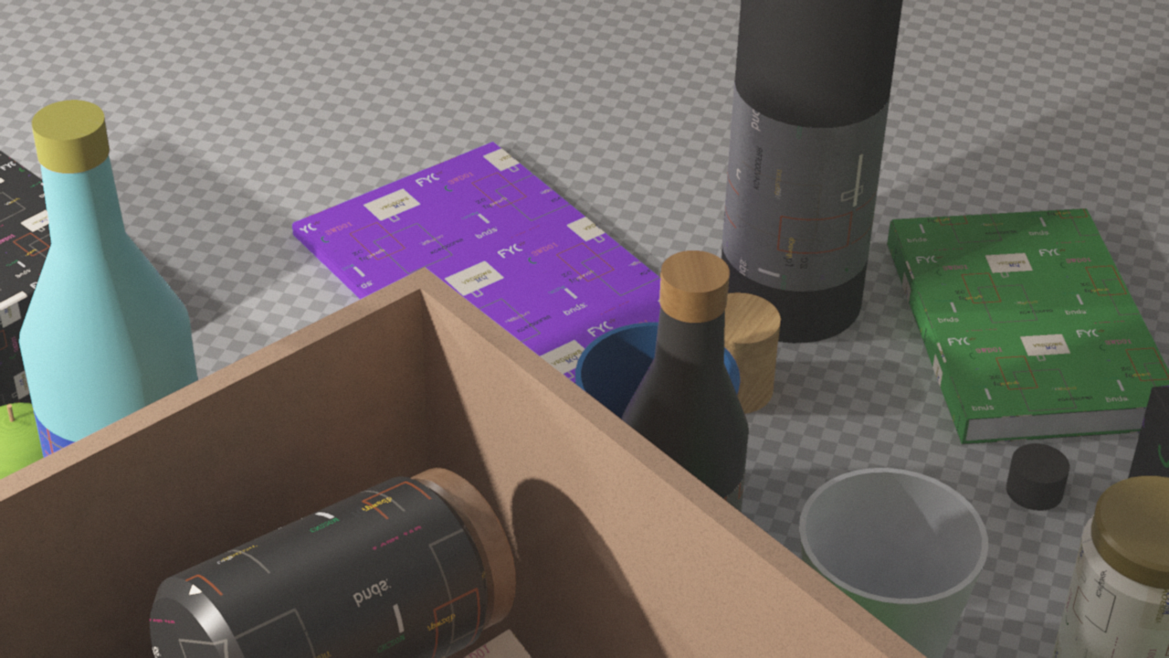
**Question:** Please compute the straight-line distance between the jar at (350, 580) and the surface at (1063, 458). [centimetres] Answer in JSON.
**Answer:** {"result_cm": 47.2}

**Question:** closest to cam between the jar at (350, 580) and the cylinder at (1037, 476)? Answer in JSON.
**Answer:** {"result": "jar"}

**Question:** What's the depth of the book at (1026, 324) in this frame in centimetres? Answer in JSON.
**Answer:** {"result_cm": 119.6}

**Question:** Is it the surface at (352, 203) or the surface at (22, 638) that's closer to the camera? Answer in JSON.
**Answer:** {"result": "surface at (22, 638)"}

